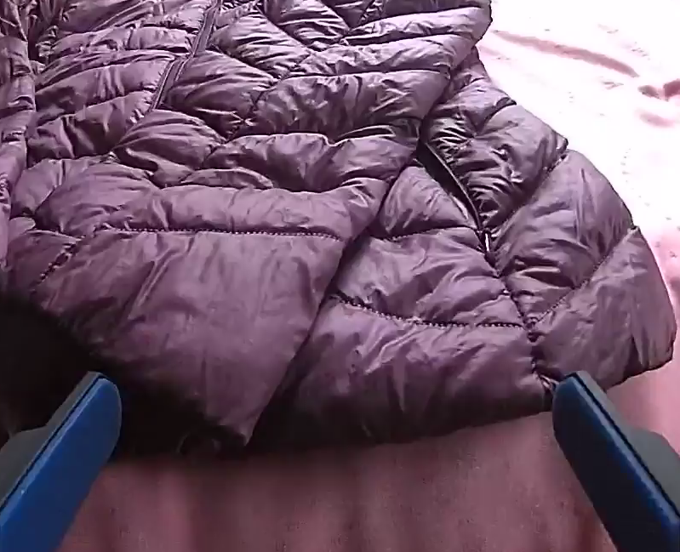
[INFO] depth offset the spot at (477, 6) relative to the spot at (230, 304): 205 millimeters
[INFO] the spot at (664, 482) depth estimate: 70 millimeters
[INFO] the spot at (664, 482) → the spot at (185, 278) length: 137 millimeters
